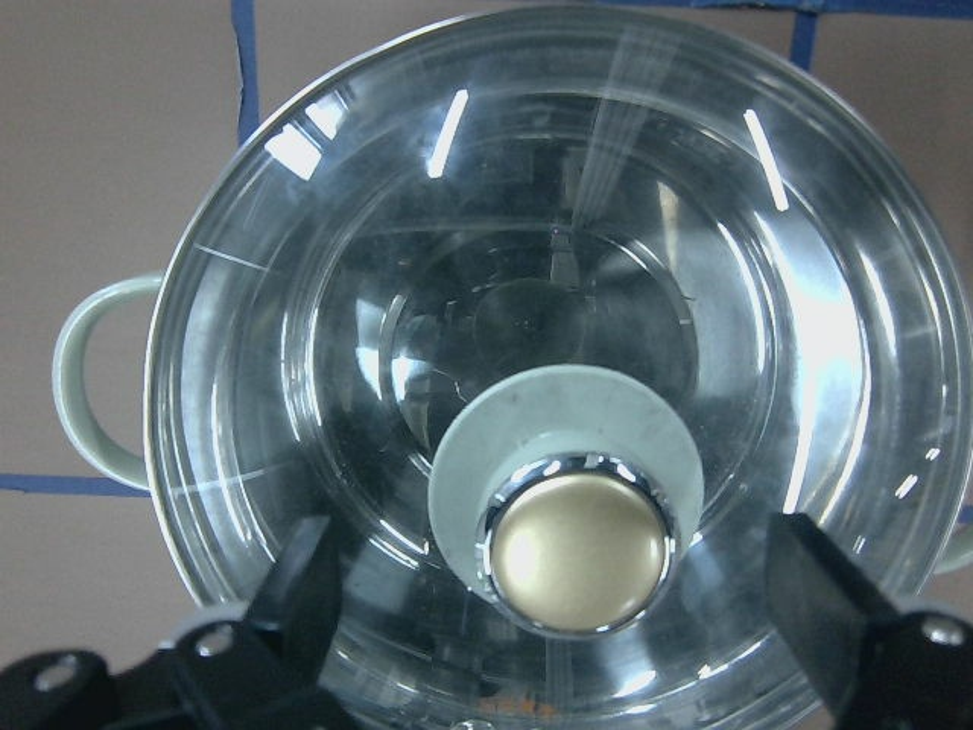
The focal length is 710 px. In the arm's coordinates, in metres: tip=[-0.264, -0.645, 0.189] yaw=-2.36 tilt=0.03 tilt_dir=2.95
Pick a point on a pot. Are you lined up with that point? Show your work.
Pot: pixel (545, 262)
Going straight down, the gripper lands at: (550, 535)
Error right in the image ≈ 0.008 m
Error up in the image ≈ 0.047 m
Image right, in the arm's axes = (cos(yaw), sin(yaw)) = (cos(-2.36), sin(-2.36)) = (-0.710, -0.704)
Image up, in the arm's axes = (-sin(yaw), cos(yaw)) = (0.704, -0.710)
Move = error right × image right + error up × image up = 0.008 × (-0.710, -0.704) + 0.047 × (0.704, -0.710) = (0.027, -0.039) m
Target = tip + move = (-0.264, -0.645) + (0.027, -0.039) = (-0.237, -0.684) m
Length of the move = √(0.027² + (-0.039)²) = 0.047 m
Lined up (within 0.02 m)? 0.047 ≥ 0.02, so no
